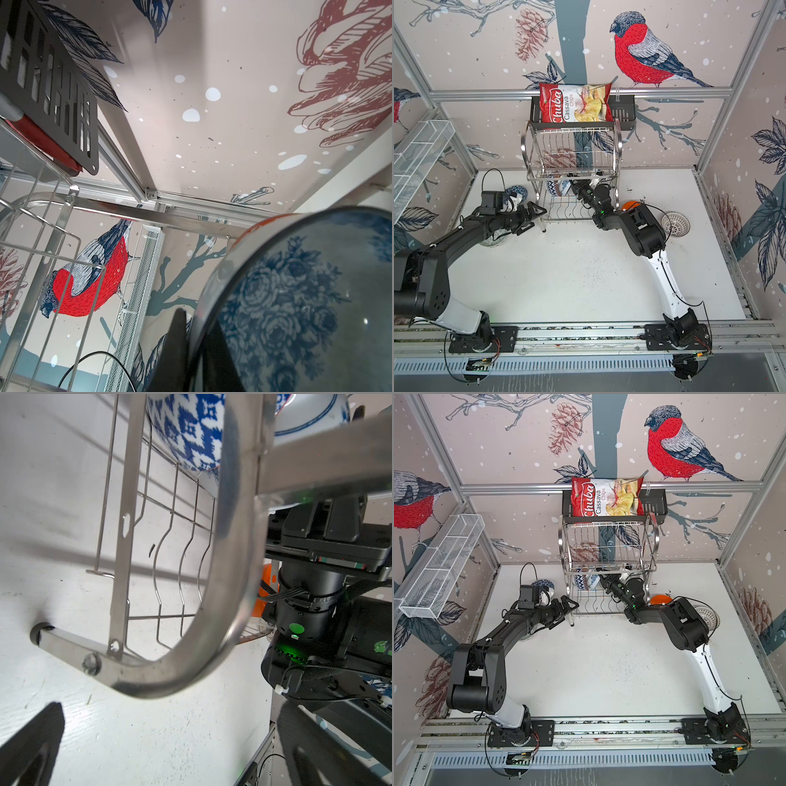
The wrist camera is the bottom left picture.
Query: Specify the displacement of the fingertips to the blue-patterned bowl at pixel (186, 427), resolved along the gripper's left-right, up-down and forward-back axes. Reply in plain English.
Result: Should be 1.2 centimetres right, 10.8 centimetres up and 9.8 centimetres forward.
